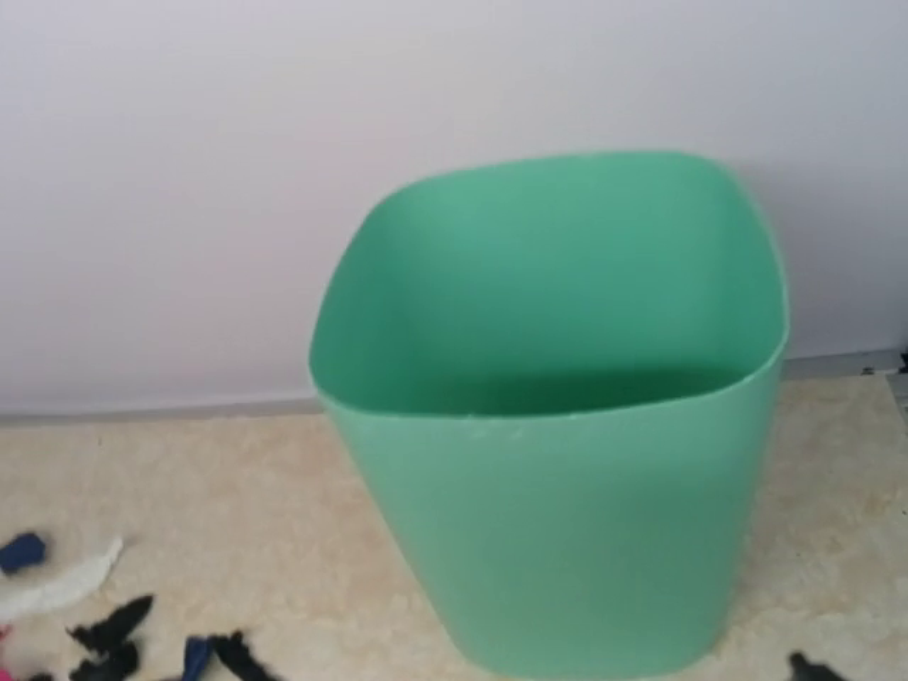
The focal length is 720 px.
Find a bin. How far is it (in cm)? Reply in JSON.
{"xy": [549, 339], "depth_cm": 49.0}
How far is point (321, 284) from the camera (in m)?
0.633
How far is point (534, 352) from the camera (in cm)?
49.8
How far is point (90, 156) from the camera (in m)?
0.573
